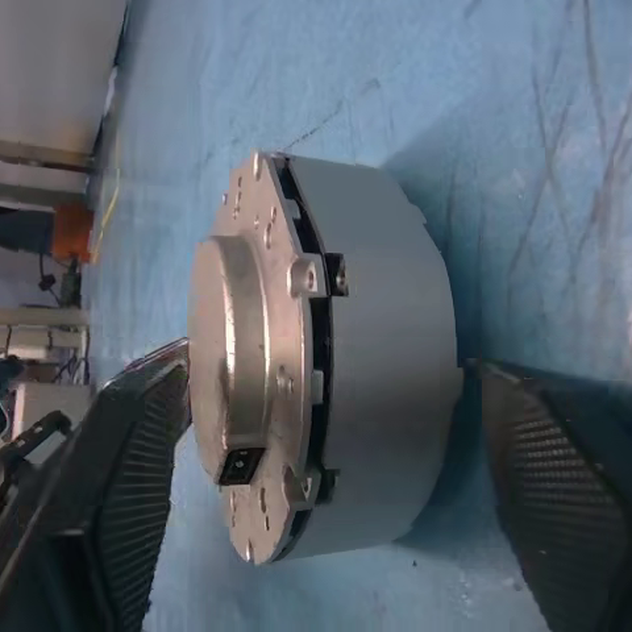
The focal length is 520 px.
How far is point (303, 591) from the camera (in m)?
0.17
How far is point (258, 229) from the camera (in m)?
0.11
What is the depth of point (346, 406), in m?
0.09
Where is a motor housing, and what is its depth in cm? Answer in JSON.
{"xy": [378, 382], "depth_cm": 9.0}
